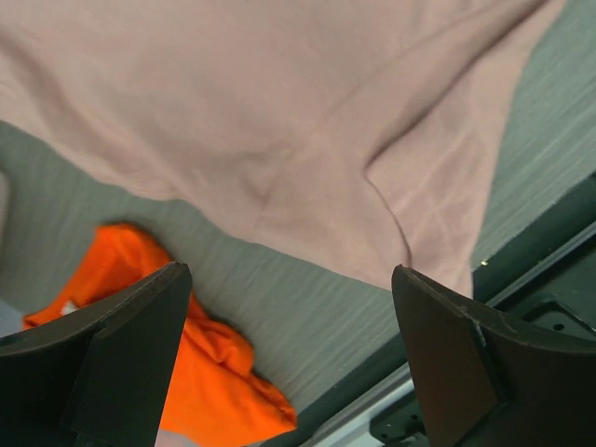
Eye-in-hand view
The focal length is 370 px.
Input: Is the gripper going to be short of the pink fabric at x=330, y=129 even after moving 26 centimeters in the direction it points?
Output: no
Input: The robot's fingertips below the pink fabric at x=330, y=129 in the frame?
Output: yes
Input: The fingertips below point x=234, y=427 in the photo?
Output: no
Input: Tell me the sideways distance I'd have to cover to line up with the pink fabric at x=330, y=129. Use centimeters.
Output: 2.3 to the right
